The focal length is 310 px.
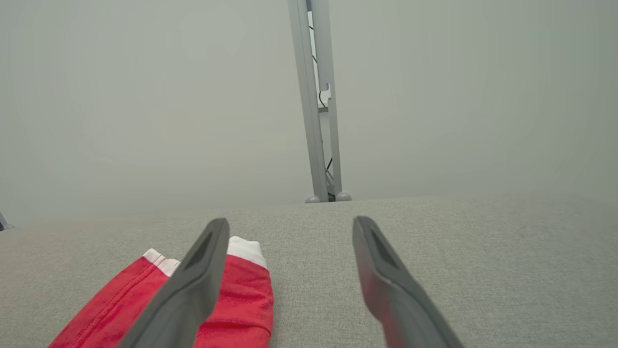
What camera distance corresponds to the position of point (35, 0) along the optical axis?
23.55 inches

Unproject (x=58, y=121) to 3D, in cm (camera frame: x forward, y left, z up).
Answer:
(71.2, 62.3, 13.0)

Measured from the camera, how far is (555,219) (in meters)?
0.364

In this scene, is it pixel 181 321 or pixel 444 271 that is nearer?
pixel 181 321

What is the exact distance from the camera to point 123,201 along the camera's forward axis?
0.796 metres

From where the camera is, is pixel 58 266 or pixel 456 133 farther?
pixel 456 133

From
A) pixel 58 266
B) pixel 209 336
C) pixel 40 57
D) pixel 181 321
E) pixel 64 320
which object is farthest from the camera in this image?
pixel 40 57

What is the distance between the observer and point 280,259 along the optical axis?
330 mm

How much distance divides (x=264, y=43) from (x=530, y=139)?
0.592 m

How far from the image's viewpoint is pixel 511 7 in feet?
1.898

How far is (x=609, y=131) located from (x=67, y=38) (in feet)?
3.818

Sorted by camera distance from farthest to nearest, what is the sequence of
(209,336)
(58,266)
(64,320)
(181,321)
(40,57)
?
1. (40,57)
2. (58,266)
3. (64,320)
4. (209,336)
5. (181,321)

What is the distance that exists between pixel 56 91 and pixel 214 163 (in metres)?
0.412

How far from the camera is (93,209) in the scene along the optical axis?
81.1 cm

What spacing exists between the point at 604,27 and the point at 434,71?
30.0 centimetres

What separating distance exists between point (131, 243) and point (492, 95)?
2.316ft

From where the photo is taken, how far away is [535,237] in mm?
333

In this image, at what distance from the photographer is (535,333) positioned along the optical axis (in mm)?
226

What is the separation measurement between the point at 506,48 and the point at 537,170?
0.278 metres

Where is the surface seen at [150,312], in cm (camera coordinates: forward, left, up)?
(6.6, 3.6, -3.1)

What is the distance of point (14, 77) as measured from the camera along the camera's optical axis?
0.666 meters

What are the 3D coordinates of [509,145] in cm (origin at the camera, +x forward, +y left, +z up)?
(68.5, -42.7, 6.2)
